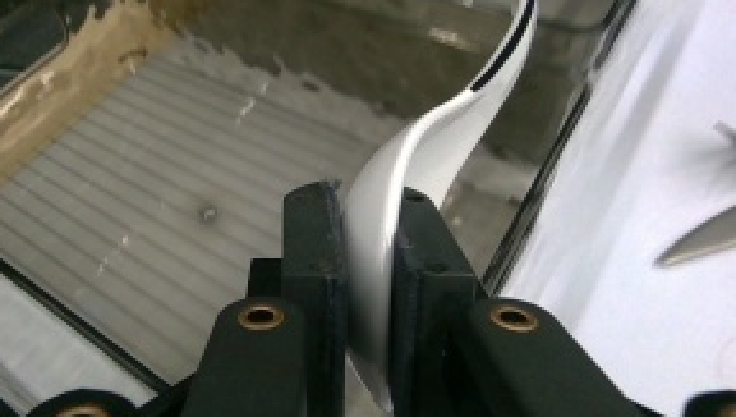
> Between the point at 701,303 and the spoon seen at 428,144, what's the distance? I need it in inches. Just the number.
6.2
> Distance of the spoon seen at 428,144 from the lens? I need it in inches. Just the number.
4.9
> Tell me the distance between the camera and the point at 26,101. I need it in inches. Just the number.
10.7
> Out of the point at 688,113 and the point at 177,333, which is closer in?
point at 177,333
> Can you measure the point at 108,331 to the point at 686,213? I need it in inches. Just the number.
9.7
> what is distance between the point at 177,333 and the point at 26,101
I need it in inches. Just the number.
6.2
